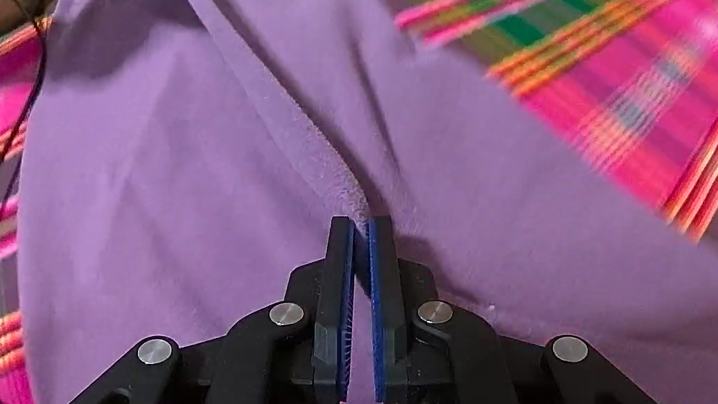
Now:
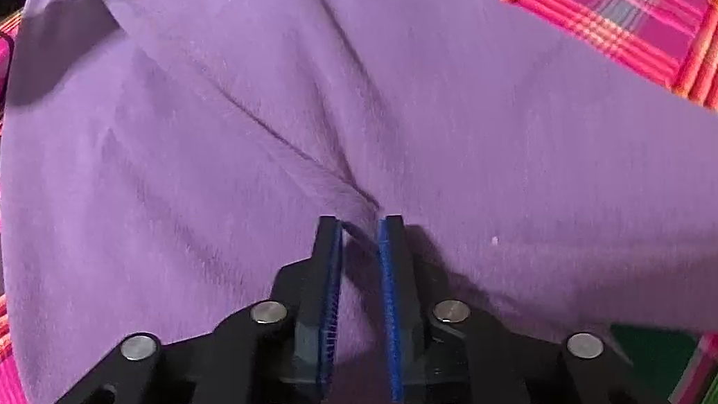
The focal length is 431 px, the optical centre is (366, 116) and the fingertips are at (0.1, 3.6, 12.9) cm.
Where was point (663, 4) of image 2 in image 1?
[674, 107]
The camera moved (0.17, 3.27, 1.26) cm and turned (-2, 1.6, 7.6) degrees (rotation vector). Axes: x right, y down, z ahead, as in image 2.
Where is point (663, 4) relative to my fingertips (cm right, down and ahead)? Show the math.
Same point in image 1: (674, 107)
Lens distortion: too large to triangulate
Depth by eye ≈ 22.6 cm
Right of the camera ≈ 19.6 cm
Down from the camera ≈ -7.4 cm
Offset = (right, down, depth) - fingertips = (19.6, -7.4, 22.6) - (0.1, 3.6, 12.9) = (19.5, -11.0, 9.7) cm
Would closing now pinch that exact spot? no
